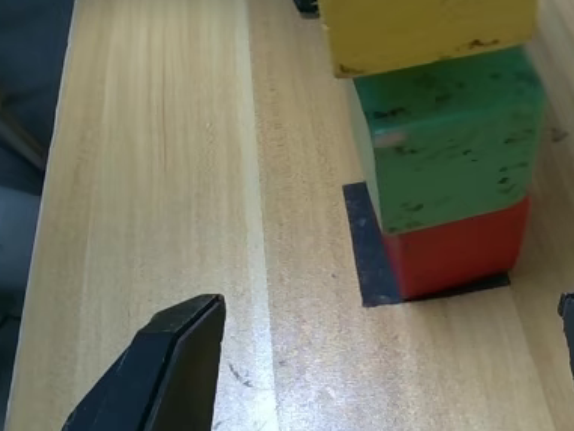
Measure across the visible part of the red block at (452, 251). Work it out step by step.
True span: about 4.2 cm
Endpoints: (392, 268), (523, 233)
Span in the image = sqrt((523 - 392)^2 + (268 - 233)^2) = 136 px
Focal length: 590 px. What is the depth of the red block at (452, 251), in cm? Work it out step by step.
Distance from the camera = focal length * true span / span in the image = 590 * 4.2 / 136 = 18.2 cm
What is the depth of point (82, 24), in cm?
31.1
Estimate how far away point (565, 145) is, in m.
0.224
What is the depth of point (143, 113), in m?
0.269
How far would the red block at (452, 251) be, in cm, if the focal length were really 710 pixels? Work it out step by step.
Distance from the camera = focal length * true span / span in the image = 710 * 4.2 / 136 = 21.9 cm
